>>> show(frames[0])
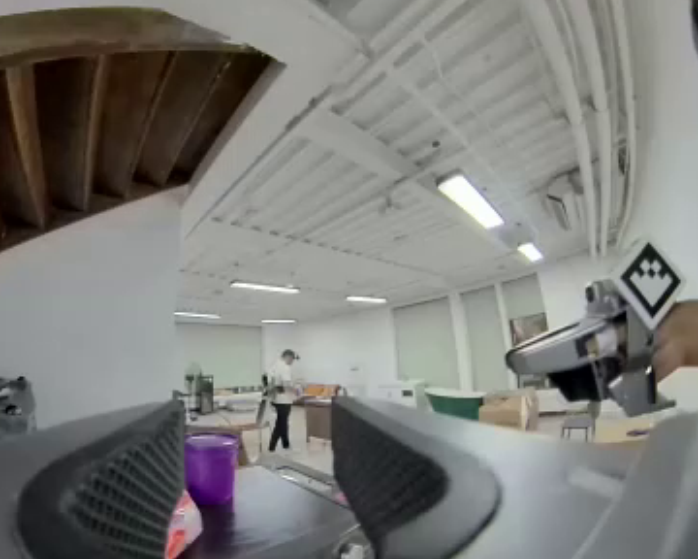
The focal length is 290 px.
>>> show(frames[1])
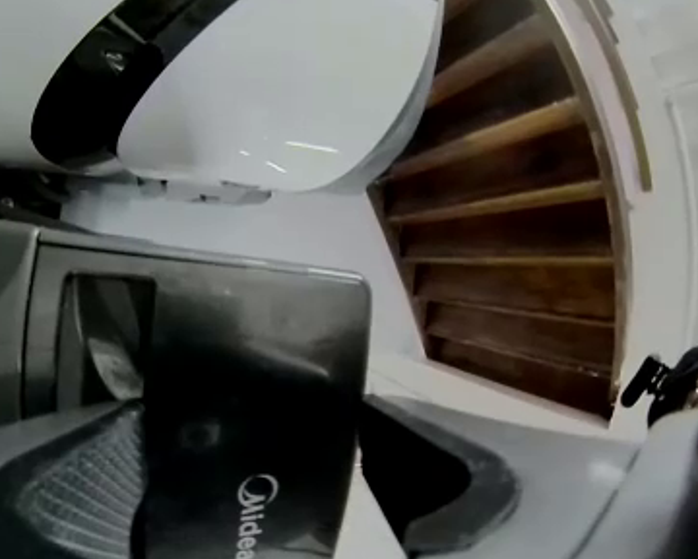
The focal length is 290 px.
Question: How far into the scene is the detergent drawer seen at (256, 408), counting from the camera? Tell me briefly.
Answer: Maybe 0.10 m.

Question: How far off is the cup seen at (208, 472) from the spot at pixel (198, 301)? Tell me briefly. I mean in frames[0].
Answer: Estimated: 5.11 m.

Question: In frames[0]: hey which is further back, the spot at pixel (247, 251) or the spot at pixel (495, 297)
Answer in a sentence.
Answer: The spot at pixel (495, 297) lies farther out.

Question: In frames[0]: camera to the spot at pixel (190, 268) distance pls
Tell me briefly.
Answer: Looks like 3.71 m.

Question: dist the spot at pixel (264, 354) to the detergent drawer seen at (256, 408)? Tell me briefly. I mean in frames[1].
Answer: Best guess: 0.02 m.

